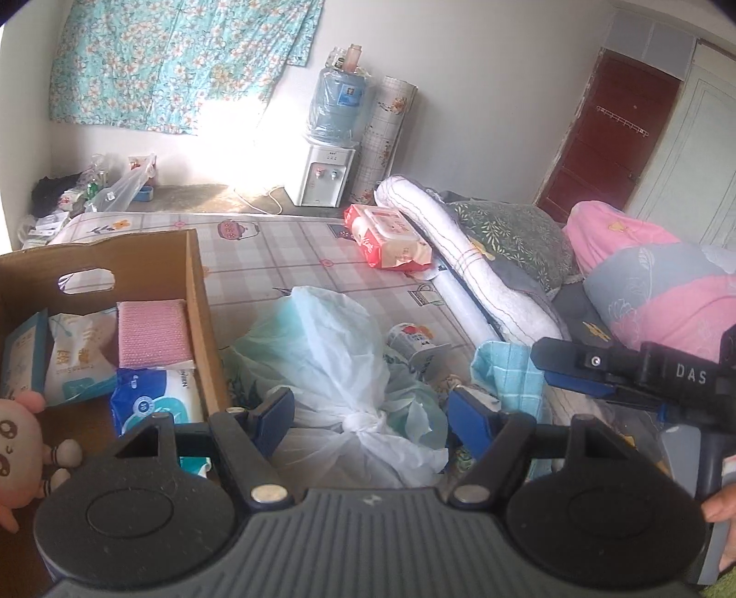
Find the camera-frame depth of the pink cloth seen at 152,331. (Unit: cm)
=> 31.6 cm
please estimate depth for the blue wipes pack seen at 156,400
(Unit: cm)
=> 25.4 cm
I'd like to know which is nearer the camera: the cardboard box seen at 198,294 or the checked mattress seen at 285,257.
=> the cardboard box
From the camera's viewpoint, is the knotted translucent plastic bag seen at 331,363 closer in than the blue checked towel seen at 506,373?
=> yep
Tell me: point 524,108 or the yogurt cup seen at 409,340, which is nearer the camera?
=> the yogurt cup seen at 409,340
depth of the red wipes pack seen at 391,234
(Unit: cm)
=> 59.9 cm
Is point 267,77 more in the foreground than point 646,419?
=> nope
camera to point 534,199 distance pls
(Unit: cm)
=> 277.4 cm
